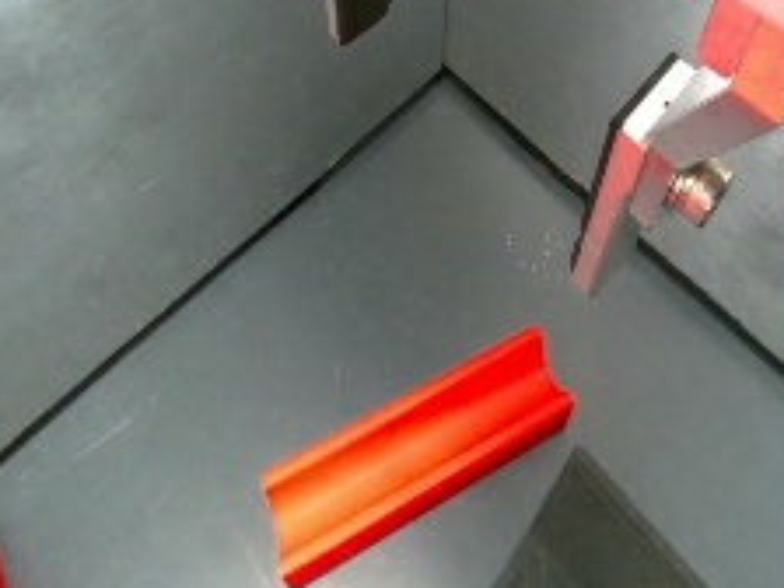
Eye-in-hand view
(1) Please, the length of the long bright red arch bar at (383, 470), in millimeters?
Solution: 148 mm
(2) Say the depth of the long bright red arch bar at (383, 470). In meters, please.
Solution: 0.267 m
